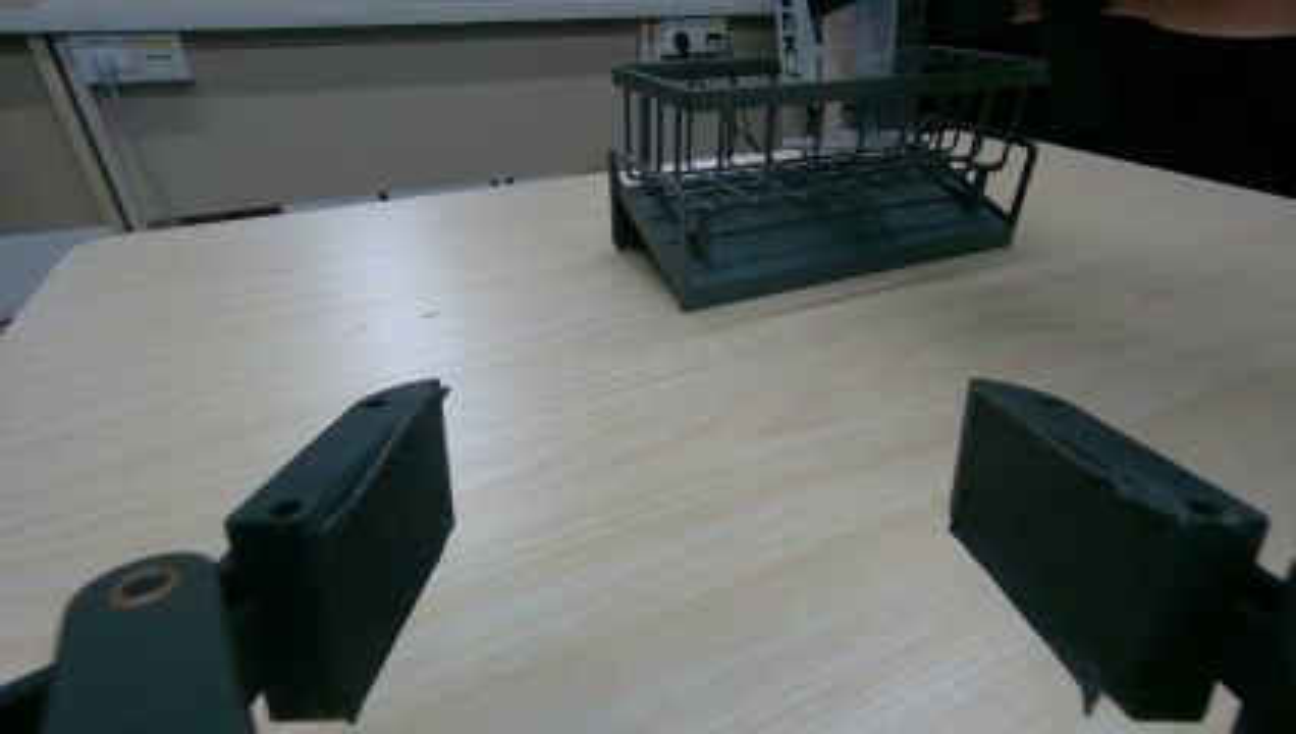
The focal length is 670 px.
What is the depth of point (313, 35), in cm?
143.3
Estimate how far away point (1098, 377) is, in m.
0.30
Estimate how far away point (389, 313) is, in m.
0.35
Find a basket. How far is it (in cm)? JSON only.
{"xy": [768, 206], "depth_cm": 39.9}
